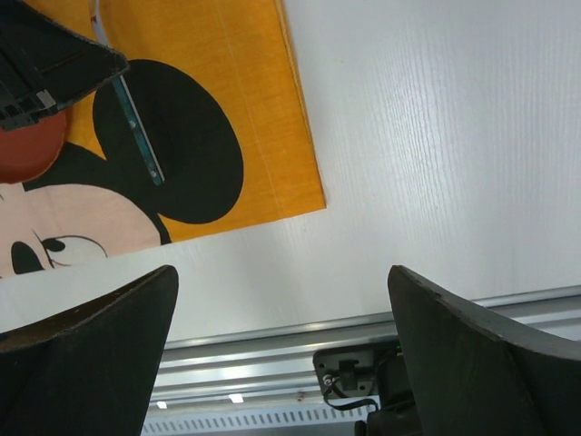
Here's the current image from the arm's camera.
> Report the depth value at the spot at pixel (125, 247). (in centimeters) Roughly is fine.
~39 cm
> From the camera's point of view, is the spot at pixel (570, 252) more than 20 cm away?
Yes
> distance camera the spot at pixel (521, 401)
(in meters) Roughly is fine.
~0.06 m
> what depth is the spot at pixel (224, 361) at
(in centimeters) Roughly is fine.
~44 cm
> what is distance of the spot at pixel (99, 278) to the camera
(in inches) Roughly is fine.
~16 in
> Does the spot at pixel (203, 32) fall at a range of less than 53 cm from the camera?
Yes
